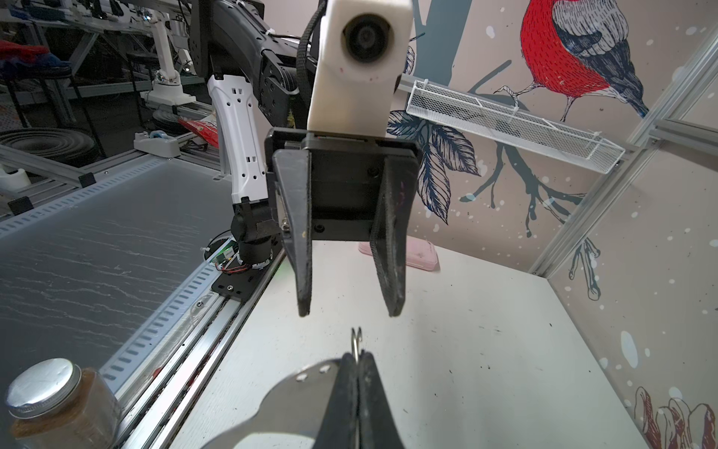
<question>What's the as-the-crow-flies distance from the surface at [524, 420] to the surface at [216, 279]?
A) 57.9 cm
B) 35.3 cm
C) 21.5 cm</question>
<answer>A</answer>
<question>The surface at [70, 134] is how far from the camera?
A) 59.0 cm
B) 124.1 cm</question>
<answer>B</answer>
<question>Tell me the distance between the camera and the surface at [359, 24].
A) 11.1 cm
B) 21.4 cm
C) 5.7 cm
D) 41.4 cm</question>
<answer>A</answer>
